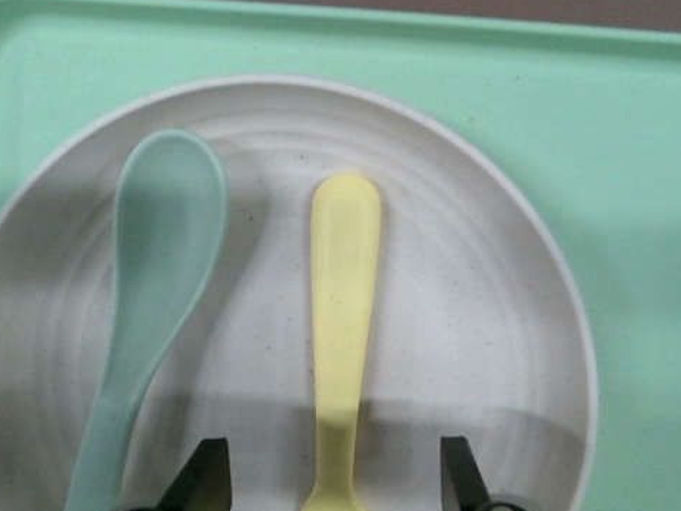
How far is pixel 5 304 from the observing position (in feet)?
0.594

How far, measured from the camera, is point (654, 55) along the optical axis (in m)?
0.172

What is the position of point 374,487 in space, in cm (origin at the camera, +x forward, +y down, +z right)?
(18.9, 8.0, 1.2)

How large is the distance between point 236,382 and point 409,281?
0.068 m

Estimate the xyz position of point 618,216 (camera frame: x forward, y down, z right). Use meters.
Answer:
(0.177, -0.013, 0.092)

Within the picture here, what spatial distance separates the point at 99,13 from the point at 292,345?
127 millimetres

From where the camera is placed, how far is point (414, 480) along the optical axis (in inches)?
7.38

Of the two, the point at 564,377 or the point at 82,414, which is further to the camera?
the point at 82,414

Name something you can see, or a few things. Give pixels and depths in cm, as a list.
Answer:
- fork (341, 344): 18.1 cm
- plate (482, 286): 18.1 cm

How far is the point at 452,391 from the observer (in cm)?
18.4

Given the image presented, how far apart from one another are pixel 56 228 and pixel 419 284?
11.8 centimetres

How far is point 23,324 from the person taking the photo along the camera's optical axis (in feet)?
0.608

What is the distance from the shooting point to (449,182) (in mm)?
176

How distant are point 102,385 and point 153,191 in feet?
0.203

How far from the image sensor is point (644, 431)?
0.181m

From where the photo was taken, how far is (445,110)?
0.592 ft
